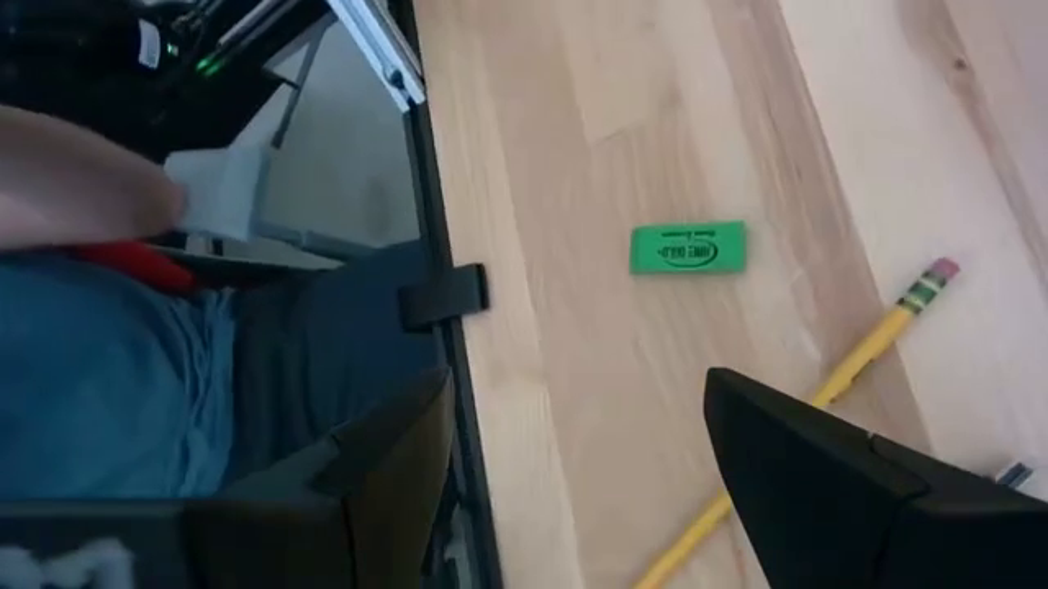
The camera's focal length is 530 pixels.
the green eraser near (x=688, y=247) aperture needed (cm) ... 2.0
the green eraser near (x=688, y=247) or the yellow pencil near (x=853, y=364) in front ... yellow pencil
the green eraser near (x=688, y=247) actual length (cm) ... 4.6
